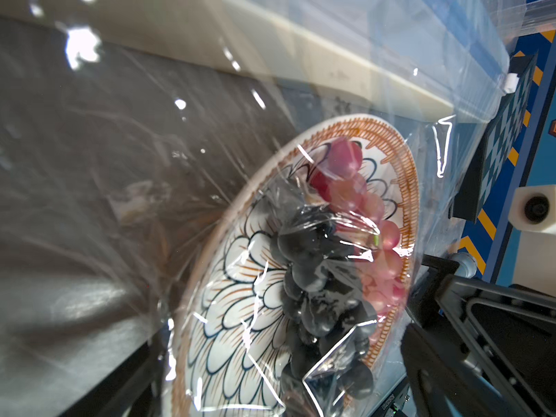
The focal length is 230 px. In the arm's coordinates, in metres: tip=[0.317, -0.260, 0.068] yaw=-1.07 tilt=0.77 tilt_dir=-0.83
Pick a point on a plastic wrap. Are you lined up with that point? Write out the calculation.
Plastic wrap: pixel (219, 151)
Where the gripper would land if lowered vertically: (244, 293)
Error right in the picture ≈ -0.001 m
Error up in the picture ≈ 0.067 m
Picture right, in the arm's axes = (cos(yaw), sin(yaw)) = (cos(-1.07), sin(-1.07)) = (0.480, -0.877)
Picture up, in the arm's axes = (-sin(yaw), cos(yaw)) = (0.877, 0.480)
Move = error right × picture right + error up × picture up = -0.001 × (0.480, -0.877) + 0.067 × (0.877, 0.480) = (0.058, 0.033) m
Goal = tip + move = (0.317, -0.260) + (0.058, 0.033) = (0.375, -0.227) m
Distance to move = √(0.058² + 0.033²) = 0.067 m
Lined up (within 0.02 m)? 0.067 ≥ 0.02, so no
